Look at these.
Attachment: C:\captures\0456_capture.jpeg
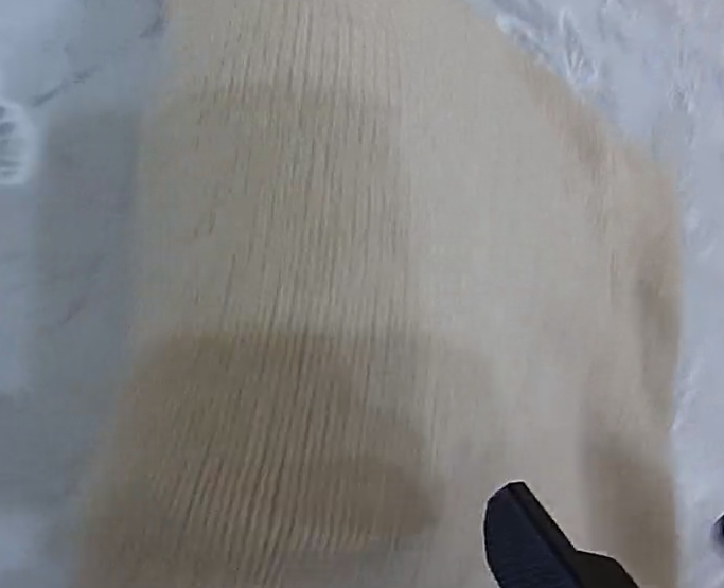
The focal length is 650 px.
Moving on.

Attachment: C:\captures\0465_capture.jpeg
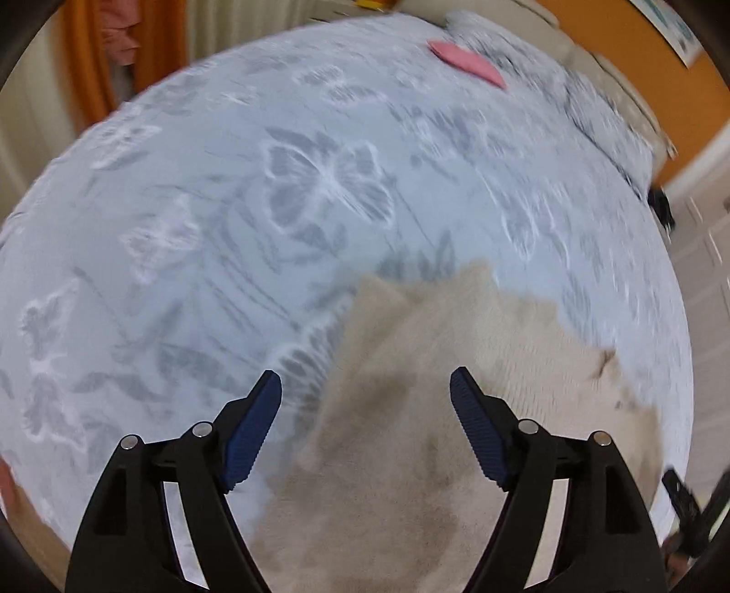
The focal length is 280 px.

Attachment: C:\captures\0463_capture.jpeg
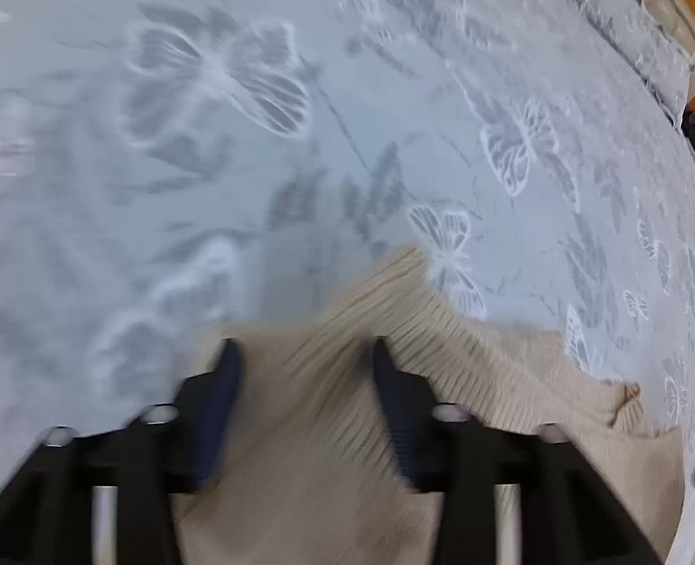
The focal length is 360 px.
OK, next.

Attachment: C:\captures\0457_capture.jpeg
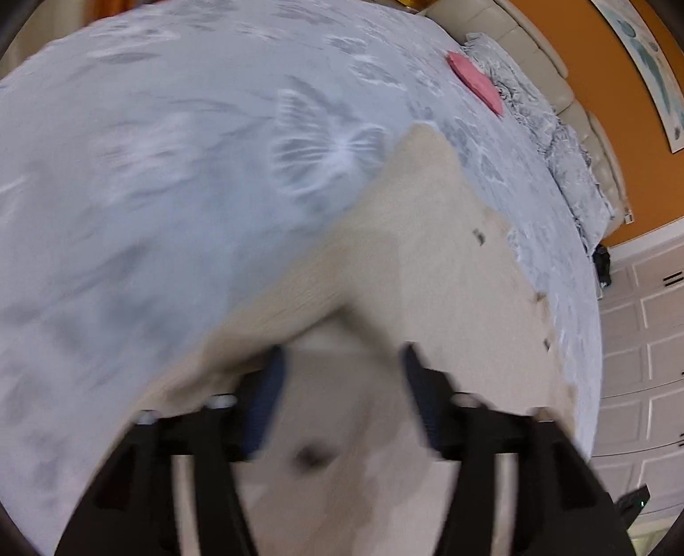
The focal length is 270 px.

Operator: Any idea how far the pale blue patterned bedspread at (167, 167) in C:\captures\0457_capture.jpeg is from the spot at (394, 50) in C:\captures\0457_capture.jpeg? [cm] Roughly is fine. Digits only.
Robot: 46
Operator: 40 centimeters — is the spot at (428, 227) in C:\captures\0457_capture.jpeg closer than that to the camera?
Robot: yes
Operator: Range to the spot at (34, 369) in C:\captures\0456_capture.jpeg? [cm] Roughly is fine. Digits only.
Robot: 16
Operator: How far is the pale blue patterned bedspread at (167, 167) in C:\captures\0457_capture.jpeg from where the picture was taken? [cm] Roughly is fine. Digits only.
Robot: 12
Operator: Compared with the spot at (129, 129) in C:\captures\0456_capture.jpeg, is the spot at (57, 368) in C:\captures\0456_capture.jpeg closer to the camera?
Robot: yes
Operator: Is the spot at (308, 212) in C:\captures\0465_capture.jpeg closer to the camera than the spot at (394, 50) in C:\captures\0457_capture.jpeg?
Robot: yes
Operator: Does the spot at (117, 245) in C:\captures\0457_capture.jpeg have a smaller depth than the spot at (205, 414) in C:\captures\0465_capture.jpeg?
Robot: yes
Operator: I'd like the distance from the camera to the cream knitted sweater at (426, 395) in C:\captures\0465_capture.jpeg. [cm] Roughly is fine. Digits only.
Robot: 17
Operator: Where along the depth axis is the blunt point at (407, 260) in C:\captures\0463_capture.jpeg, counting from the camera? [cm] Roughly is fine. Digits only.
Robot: 16
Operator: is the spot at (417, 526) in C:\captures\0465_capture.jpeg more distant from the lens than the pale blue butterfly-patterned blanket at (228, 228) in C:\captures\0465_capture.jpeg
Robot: no
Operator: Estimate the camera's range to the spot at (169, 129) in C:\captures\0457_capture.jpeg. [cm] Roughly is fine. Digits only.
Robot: 13
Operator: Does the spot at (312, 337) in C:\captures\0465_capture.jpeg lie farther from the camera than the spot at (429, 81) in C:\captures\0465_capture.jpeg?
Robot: no
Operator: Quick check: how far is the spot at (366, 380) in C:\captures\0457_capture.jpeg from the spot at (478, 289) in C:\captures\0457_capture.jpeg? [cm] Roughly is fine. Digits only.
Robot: 16
